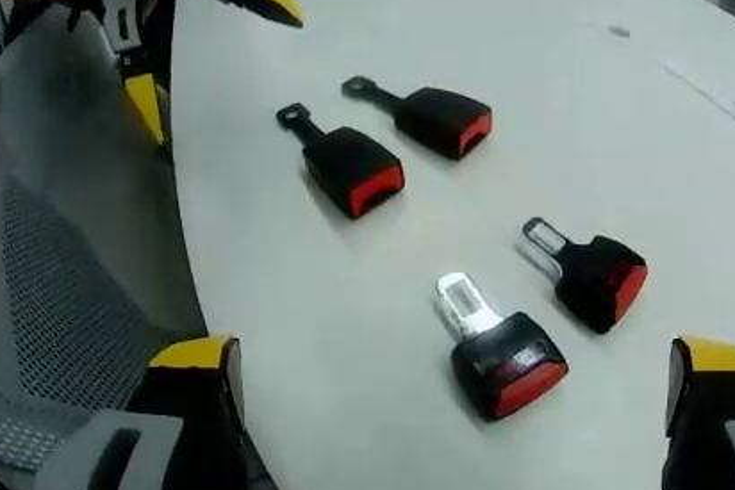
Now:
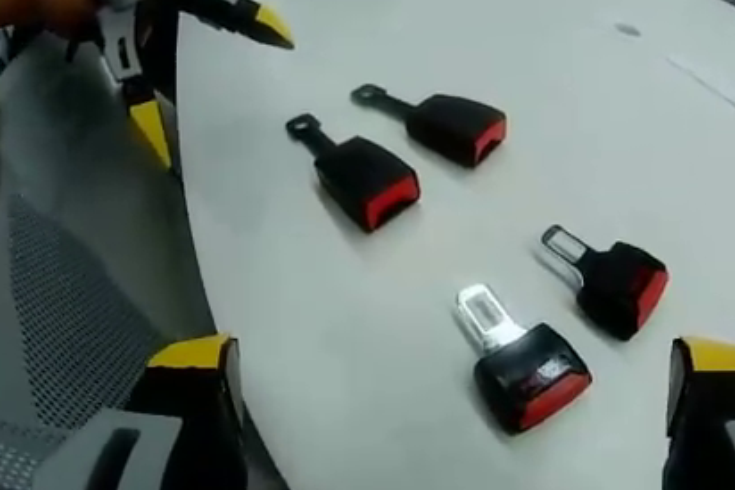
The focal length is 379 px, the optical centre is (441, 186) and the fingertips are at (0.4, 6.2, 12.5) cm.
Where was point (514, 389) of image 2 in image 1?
[490, 376]
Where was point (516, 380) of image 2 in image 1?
[492, 366]
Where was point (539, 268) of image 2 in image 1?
[519, 258]
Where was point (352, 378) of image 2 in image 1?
[333, 364]
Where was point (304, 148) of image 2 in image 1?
[293, 136]
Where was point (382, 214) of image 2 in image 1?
[367, 202]
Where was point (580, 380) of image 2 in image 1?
[556, 369]
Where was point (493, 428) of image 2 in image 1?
[470, 415]
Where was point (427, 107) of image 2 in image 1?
[415, 100]
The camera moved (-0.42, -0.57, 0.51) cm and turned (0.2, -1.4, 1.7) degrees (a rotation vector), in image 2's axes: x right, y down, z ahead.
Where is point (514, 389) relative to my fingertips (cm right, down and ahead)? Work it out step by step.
Match in image 1: (490, 376)
Lens distortion: too large to triangulate
Estimated depth ≈ 16.2 cm
Right of the camera ≈ 3.6 cm
Down from the camera ≈ 9.8 cm
From the fingertips = (right, down, depth) − fingertips = (3.6, 9.8, 16.2) − (0.4, 6.2, 12.5) = (3.2, 3.6, 3.7) cm
Between the fingers? no
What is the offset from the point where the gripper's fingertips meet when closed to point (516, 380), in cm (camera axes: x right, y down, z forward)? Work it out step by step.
Match in image 1: (492, 366)
Lens distortion: too large to triangulate
Estimated depth ≈ 16.5 cm
Right of the camera ≈ 3.7 cm
Down from the camera ≈ 9.4 cm
From the fingertips = (right, down, depth) − fingertips = (3.7, 9.4, 16.5) − (0.4, 6.2, 12.5) = (3.3, 3.2, 4.0) cm
Between the fingers? no
